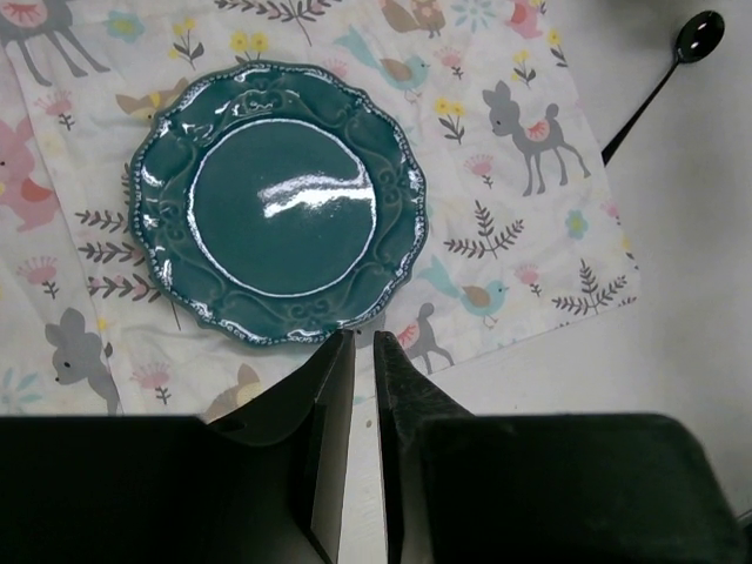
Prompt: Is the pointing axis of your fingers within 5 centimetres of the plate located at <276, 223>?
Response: No

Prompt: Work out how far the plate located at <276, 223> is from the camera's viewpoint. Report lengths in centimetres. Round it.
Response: 33 centimetres

